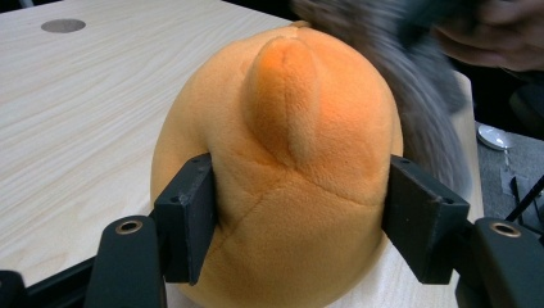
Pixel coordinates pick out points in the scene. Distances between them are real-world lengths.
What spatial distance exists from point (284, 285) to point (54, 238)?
6.19 inches

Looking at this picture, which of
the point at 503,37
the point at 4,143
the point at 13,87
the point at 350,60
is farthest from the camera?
the point at 13,87

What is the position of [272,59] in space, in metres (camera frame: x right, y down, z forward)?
(0.000, -0.024, 0.071)

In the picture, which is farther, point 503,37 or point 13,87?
point 13,87

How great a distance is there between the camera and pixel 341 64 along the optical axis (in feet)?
0.267

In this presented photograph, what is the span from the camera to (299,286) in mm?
82

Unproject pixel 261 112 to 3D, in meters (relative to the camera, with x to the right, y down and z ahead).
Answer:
(-0.003, -0.011, 0.074)

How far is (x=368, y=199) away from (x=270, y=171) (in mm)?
30

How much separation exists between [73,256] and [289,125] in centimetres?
16.0

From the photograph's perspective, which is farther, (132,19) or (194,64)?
(132,19)

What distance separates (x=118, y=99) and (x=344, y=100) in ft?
0.839

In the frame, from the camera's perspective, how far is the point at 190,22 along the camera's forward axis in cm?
42.0

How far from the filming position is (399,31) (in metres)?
0.124

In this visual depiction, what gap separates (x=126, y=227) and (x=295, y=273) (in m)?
0.047

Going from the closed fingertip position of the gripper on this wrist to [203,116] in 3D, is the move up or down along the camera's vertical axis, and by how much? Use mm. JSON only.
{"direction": "up", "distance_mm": 20}

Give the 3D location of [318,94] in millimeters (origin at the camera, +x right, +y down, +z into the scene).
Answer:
(12, -16, 74)

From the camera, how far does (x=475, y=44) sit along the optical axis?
0.599ft

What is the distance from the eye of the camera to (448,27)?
17.5cm

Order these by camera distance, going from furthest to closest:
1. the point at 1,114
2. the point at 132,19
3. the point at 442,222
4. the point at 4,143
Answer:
1. the point at 132,19
2. the point at 1,114
3. the point at 4,143
4. the point at 442,222

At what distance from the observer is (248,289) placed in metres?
0.085

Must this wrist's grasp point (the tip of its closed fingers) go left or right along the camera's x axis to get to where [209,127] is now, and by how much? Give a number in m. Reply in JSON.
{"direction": "left", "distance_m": 0.029}

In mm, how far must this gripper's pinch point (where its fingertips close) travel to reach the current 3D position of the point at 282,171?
38

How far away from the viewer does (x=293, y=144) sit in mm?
74

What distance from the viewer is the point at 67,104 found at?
0.252 m

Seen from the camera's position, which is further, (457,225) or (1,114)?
(1,114)

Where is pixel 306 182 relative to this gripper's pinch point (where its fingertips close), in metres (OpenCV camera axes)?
(0.000, 0.000, -0.038)
